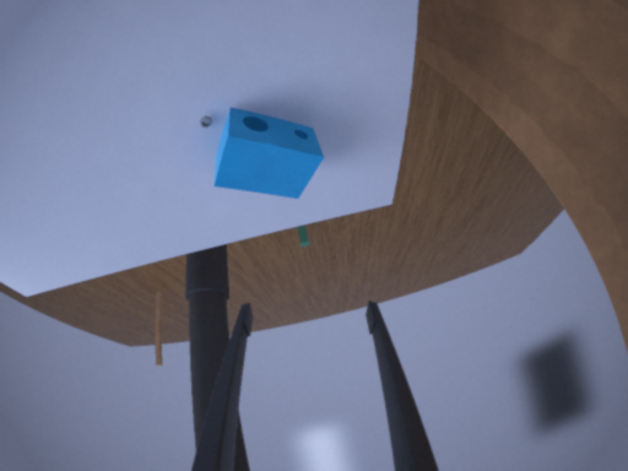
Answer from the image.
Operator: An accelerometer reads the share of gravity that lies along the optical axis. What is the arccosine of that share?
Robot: 58 deg.
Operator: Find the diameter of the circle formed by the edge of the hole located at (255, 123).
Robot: 23 mm.
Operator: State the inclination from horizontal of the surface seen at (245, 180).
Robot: 0 deg.
